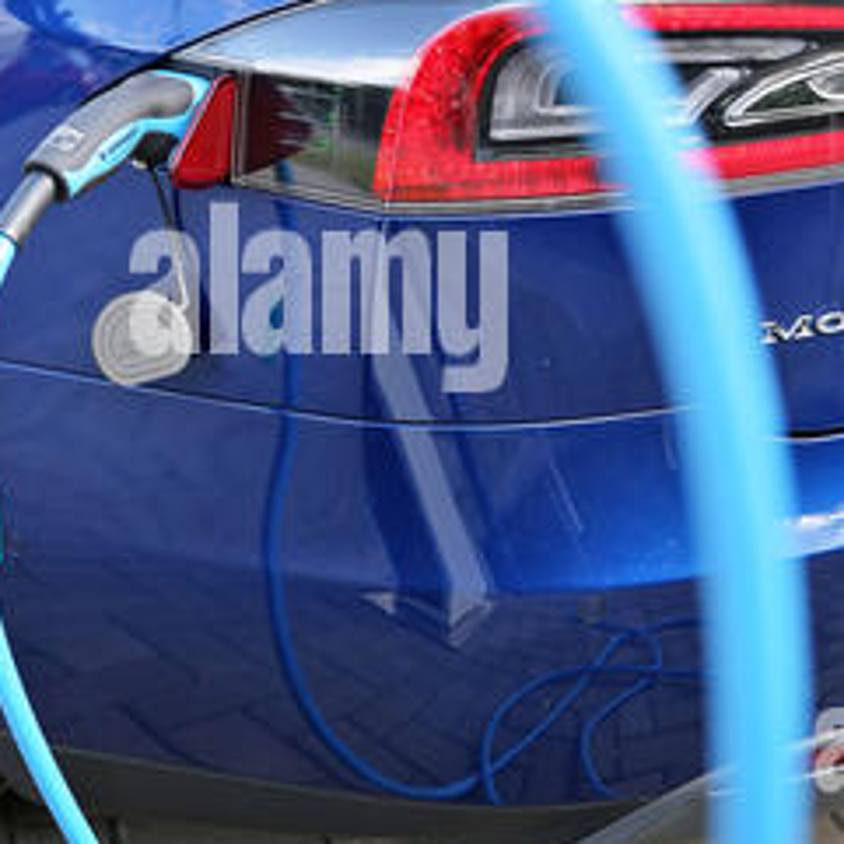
Based on this photo, what's the distance between the spot at pixel (593, 446) and the charging cable connector handle at (117, 131)? -> Around 0.46 m
I'd like the distance from the camera to the charging cable connector handle at (117, 131). -> Around 2.43 m
Depth estimate for the spot at pixel (593, 446), please. -> Around 2.55 m
Any idea how far the spot at pixel (807, 393) is from the spot at pixel (663, 425)? -> Around 0.12 m
Tell me the distance from the viewpoint to the spot at pixel (807, 393). -> Around 2.59 m
depth from camera for the spot at pixel (590, 362) -> Around 2.53 m
Are the camera and the spot at pixel (663, 425) separated by more than 2 m? -> Yes
